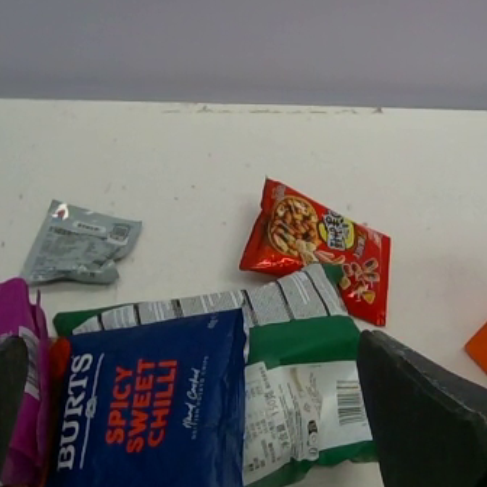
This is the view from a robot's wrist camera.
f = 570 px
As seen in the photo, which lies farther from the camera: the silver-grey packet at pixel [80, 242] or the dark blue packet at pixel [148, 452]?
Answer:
the silver-grey packet
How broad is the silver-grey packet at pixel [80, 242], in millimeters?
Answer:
81 millimeters
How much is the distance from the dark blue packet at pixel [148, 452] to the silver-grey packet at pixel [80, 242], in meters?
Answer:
0.234 meters
